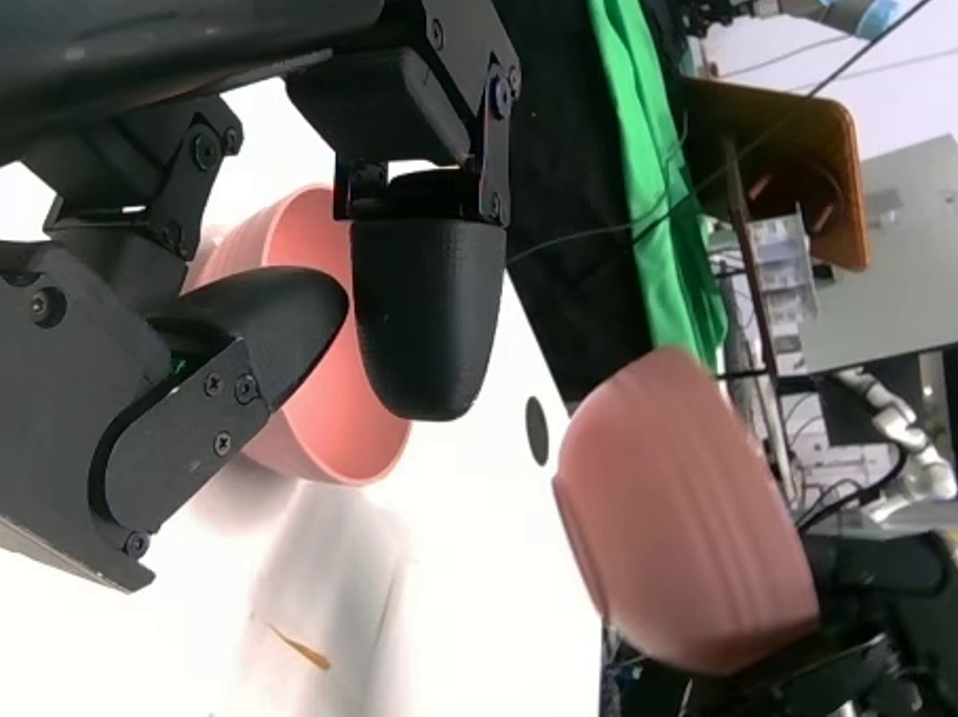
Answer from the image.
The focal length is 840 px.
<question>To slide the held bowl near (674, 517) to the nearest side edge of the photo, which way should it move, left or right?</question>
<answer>Right.</answer>
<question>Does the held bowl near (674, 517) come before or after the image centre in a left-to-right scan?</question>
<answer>After.</answer>
